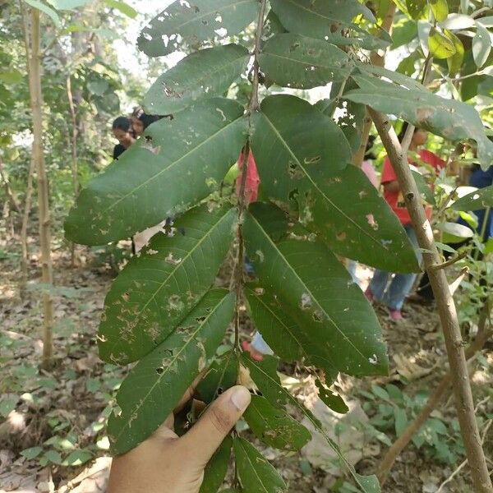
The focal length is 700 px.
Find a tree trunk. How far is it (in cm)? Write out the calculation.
Pixel: (41, 180)
Endpoints: (31, 10), (48, 367)
Apparent size = sqrt((48 - 31)^2 + (367 - 10)^2) = 357 px
Real size ≈ 224.8 cm
Depth = focal length * real size / apparent size = 700 * 224.8 / 357 = 440.8 cm
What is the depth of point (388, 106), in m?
2.091
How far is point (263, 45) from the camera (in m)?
2.339
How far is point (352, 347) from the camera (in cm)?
217.2
